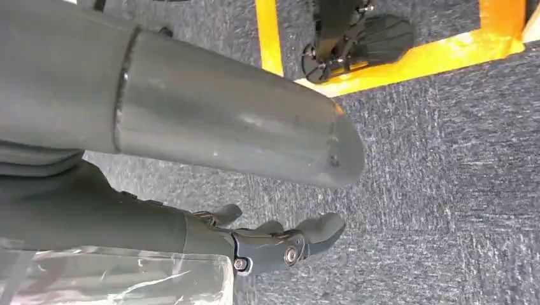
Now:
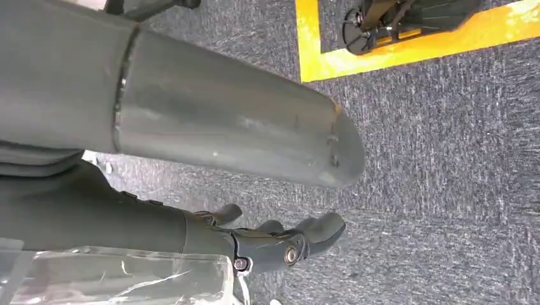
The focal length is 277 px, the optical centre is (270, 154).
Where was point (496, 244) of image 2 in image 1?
[448, 252]
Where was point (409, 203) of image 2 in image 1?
[371, 218]
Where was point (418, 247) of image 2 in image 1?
[382, 261]
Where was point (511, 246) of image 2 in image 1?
[461, 252]
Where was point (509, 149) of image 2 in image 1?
[449, 163]
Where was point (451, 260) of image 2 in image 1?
[412, 270]
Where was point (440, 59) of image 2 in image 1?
[386, 87]
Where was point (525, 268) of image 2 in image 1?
[474, 272]
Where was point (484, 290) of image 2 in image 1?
[443, 297]
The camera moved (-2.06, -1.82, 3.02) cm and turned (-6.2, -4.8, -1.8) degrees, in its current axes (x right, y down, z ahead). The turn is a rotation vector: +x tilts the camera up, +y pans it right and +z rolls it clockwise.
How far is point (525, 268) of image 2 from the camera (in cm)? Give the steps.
In image 1: (474, 272)
Lens distortion: small
With the camera's turn undone = (474, 272) rotated by (6.2, 4.8, 1.8) degrees = (499, 251)
Parallax in x = 499 - 525 = -26 px
Pixels from centre = 499 - 270 = 229 px
Depth = (focal length × move right - pixels from centre × move ahead) / parallax = (277 × (-2.06) - 229 × 3.02) / (-26) = (-570.62 - 691.58) / (-26) = -1262.2 / (-26) = 48.5 cm
